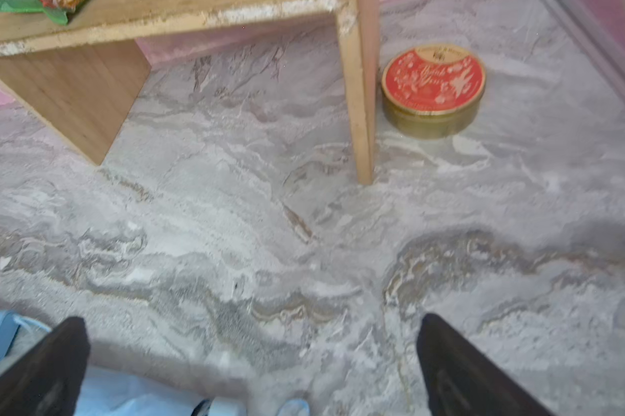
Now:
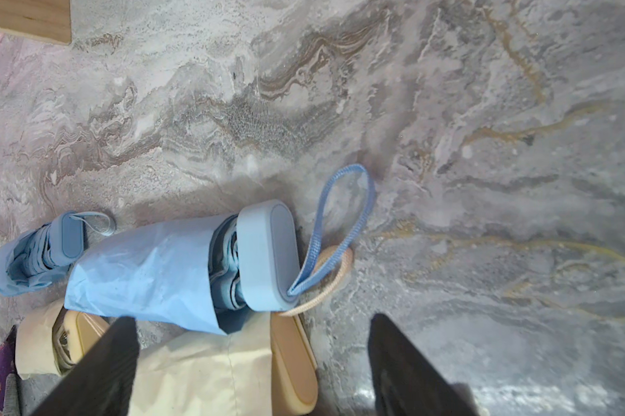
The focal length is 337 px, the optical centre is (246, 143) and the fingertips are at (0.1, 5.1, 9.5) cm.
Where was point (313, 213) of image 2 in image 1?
out of view
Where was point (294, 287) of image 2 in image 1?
out of view
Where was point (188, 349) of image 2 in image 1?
out of view
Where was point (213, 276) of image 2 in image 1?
out of view
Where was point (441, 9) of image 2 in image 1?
[372, 328]
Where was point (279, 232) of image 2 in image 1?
out of view
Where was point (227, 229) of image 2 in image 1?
[200, 410]
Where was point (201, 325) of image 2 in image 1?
out of view
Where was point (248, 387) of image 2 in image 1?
out of view
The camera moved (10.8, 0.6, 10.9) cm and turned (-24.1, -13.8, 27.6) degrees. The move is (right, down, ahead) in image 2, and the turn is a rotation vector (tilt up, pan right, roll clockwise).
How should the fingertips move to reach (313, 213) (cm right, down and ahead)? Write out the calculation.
Same point in image 1: out of view, so can't triangulate
Depth by eye ≈ 19.7 cm
Right of the camera ≈ 3.9 cm
Down from the camera ≈ 3.8 cm
Offset = (right, down, depth) − fingertips = (3.9, 3.8, 19.7) − (0.1, 5.1, 9.5) = (3.8, -1.3, 10.2) cm
If I closed now, would that point be between the fingertips? no
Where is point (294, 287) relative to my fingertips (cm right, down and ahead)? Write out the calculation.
Same point in image 1: out of view, so can't triangulate
Depth by eye ≈ 17.3 cm
Right of the camera ≈ 2.5 cm
Down from the camera ≈ 6.9 cm
Offset = (right, down, depth) − fingertips = (2.5, 6.9, 17.3) − (0.1, 5.1, 9.5) = (2.4, 1.8, 7.8) cm
If I closed now, would that point be between the fingertips? no
